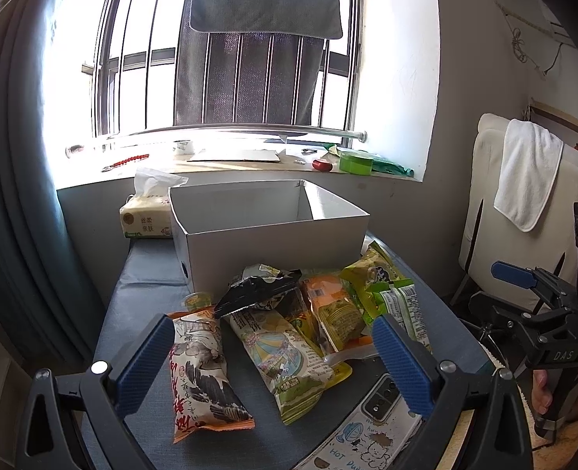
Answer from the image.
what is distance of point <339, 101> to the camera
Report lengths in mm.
Maybe 1049 mm.
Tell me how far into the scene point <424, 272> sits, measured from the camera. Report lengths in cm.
Somewhere near 100.7 cm.
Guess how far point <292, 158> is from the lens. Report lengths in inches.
Close to 30.4 in.
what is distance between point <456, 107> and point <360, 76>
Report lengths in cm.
Approximately 54.9 cm.
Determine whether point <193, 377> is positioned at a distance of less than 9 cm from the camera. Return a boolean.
false
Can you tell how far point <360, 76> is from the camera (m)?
Maybe 0.997 m.
